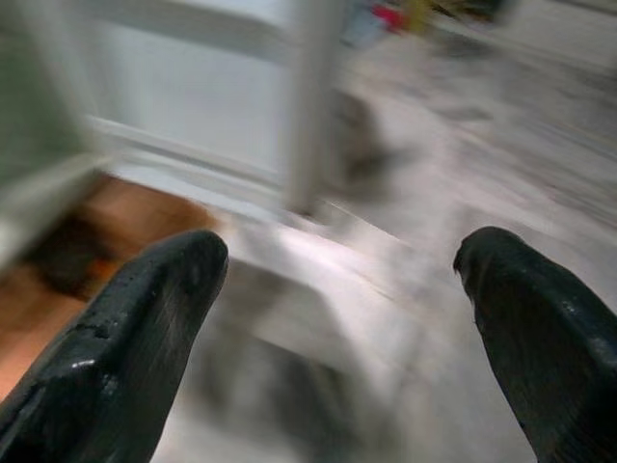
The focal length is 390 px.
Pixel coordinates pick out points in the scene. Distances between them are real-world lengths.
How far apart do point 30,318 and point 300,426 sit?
599 mm

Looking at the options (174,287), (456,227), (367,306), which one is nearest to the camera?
(174,287)

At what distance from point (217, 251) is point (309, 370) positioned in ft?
2.571

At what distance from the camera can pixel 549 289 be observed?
69 mm

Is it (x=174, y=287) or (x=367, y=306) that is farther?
(x=367, y=306)

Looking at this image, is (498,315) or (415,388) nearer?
(498,315)

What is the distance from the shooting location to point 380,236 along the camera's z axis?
1.041m

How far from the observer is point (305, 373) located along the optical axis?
0.820m

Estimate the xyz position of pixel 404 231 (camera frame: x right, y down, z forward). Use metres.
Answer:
(0.263, 0.010, 1.060)

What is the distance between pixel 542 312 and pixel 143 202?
2.765ft

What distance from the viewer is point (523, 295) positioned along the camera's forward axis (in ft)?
0.243

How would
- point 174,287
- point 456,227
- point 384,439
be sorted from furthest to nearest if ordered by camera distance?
point 456,227, point 384,439, point 174,287

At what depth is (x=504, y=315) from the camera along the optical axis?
0.081 m

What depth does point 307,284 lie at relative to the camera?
928 millimetres

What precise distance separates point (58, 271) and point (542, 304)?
94.7 centimetres

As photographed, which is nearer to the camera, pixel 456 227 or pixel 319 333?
pixel 319 333

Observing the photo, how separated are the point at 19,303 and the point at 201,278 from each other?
89.2cm

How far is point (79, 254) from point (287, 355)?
1.688 feet

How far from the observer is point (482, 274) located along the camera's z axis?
8.9 centimetres

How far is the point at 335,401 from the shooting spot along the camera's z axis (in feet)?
2.625

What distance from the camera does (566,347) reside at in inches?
2.52

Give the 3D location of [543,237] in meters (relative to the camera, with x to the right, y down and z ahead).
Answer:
(0.676, 0.027, 1.108)

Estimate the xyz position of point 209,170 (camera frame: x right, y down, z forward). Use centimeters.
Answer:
(-16.5, -9.8, 65.3)
